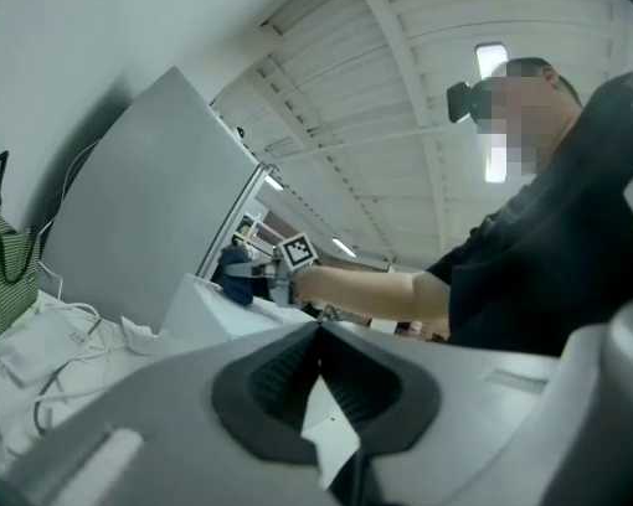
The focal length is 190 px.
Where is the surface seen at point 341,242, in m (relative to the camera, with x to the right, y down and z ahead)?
(0.617, -0.250, 4.510)

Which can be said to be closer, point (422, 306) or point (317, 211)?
point (422, 306)

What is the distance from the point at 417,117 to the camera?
124.9cm

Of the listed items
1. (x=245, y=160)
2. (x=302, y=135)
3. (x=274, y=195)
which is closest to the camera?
(x=245, y=160)

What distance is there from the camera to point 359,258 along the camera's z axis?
4.693 m

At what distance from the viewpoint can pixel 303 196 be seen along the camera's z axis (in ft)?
13.055

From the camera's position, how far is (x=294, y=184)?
3.614 meters

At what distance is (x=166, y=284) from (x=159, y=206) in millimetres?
262

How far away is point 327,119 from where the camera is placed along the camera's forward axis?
1.881 meters

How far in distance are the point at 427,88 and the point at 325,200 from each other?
2.737 m

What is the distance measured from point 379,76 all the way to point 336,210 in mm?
2821

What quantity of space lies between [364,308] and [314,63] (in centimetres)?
205.3

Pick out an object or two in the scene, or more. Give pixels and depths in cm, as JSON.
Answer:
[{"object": "microwave", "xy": [204, 311], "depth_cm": 27.7}]

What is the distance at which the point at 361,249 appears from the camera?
15.287 feet

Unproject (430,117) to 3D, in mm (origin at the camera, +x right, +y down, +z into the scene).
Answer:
(1019, -1165, 1260)

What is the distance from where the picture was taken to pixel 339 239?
14.772 ft

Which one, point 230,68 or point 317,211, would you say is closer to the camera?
point 230,68

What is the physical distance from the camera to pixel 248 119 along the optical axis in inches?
89.92
